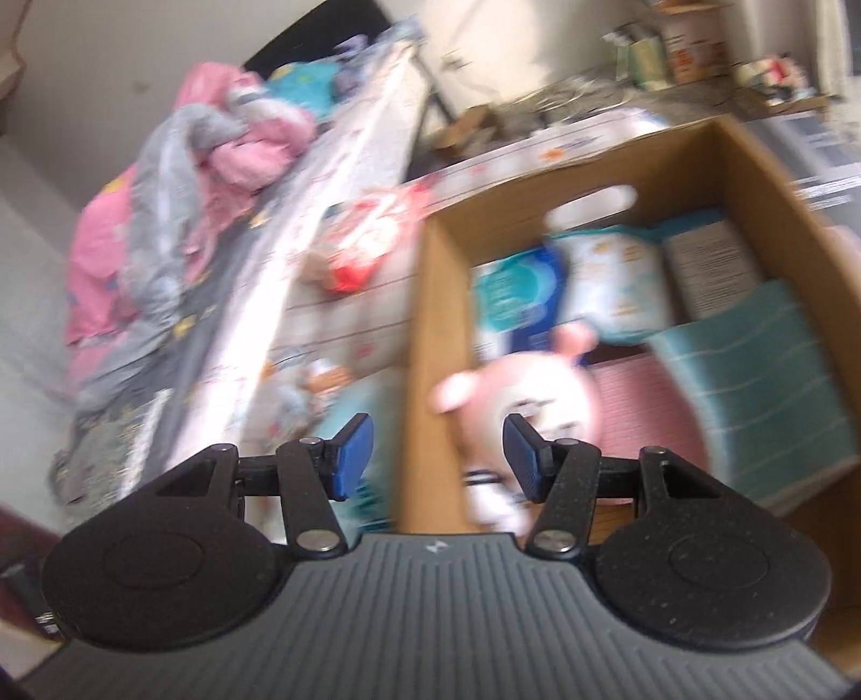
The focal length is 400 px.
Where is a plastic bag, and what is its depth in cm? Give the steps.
Pixel: (351, 246)
Opposite edges: (319, 282), (407, 186)
Span in the image = √((407 - 319)² + (282 - 186)²) = 130 px
Actual span ≈ 19.0 cm
Depth = focal length × actual span / span in the image = 400 × 19.0 / 130 = 58.5 cm
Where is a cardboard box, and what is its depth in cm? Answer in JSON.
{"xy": [704, 163], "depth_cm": 27.3}
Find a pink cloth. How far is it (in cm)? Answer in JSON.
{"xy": [231, 176], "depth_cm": 98.6}
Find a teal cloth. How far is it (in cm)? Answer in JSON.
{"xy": [752, 372], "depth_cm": 21.8}
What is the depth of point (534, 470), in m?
0.088
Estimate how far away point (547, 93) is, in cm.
155.2
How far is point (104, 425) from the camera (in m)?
0.678
